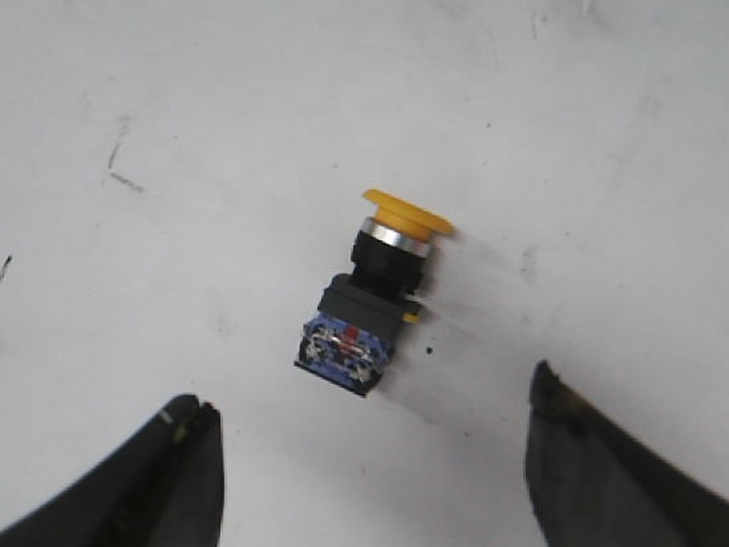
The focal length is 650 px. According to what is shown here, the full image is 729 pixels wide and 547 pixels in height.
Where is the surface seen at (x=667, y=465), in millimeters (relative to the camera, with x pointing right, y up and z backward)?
(39, -25, -86)

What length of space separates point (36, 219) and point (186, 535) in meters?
0.24

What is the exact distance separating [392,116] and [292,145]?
46 millimetres

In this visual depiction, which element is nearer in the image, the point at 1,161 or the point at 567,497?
the point at 567,497

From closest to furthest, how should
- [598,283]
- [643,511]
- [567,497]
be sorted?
[643,511]
[567,497]
[598,283]

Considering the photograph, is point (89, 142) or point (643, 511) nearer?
point (643, 511)

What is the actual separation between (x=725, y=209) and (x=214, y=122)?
21.9cm

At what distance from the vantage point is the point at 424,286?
0.933 feet

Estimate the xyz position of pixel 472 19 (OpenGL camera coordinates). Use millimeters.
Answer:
(46, 108, -277)

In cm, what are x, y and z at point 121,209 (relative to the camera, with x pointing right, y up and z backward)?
(-11.0, 2.9, -29.6)

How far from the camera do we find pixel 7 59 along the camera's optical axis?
299mm

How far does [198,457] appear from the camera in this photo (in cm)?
10.4

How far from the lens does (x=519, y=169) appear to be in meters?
0.28

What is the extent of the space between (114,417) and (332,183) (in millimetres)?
145

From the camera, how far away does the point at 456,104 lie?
28.0cm

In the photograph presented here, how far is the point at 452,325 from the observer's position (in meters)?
0.28

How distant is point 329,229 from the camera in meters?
0.29

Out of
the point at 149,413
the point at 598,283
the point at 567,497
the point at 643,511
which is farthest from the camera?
the point at 149,413

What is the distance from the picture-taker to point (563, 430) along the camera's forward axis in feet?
0.32

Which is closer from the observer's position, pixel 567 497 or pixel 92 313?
pixel 567 497

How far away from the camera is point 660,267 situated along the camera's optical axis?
0.898ft

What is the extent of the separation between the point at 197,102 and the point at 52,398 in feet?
0.49

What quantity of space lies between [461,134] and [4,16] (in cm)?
21.6
